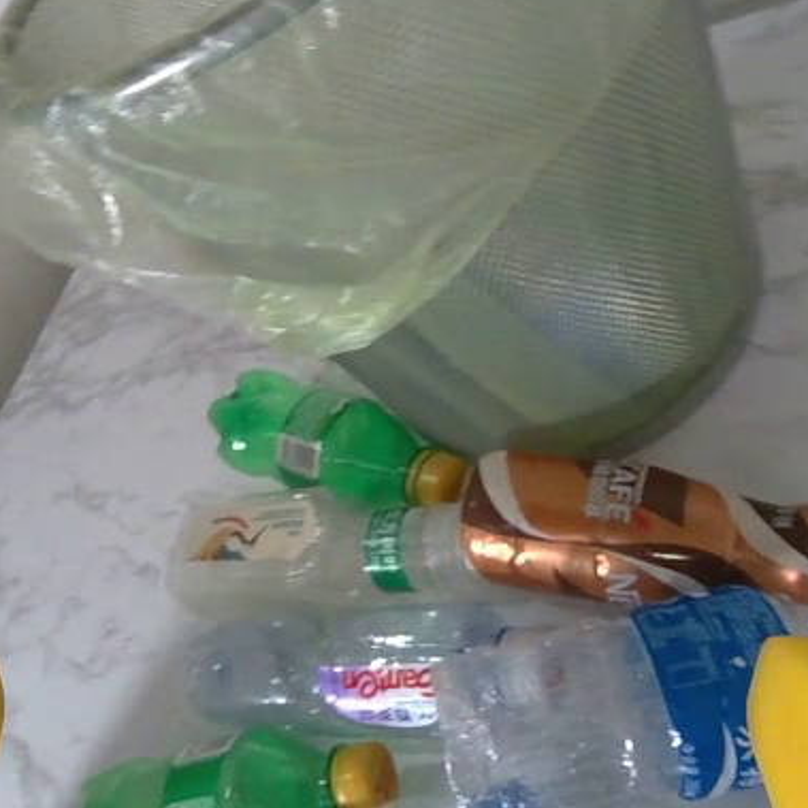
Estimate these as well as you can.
Question: To keep clear of the blue label located at [704, 674], which way should the gripper head, left or right, from the camera's view?
Answer: Left

Question: Would the blue label located at [704, 674] survive a crop that discards everything to the right of the gripper?
Answer: No

Question: If this picture were rotated 90 degrees counterclockwise, which of the green bottle located at [329, 442] or the blue label located at [704, 674] would be further left?
Answer: The green bottle

